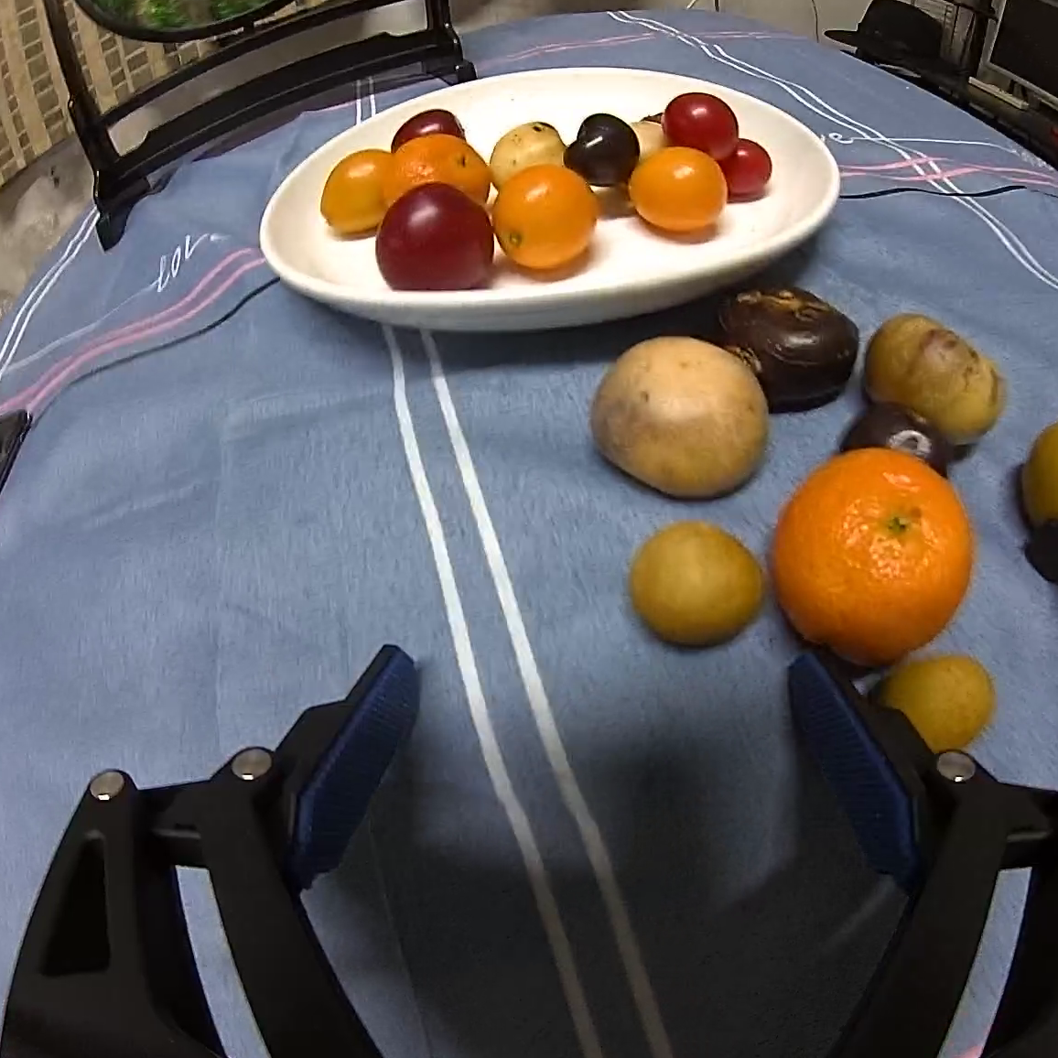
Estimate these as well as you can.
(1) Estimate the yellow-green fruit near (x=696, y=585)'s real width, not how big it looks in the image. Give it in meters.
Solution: 0.027 m
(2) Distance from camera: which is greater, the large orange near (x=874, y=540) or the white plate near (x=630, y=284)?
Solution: The white plate
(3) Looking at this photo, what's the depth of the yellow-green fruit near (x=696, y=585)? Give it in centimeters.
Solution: 11.0 cm
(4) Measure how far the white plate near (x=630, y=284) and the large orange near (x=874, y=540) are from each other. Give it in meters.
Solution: 0.092 m
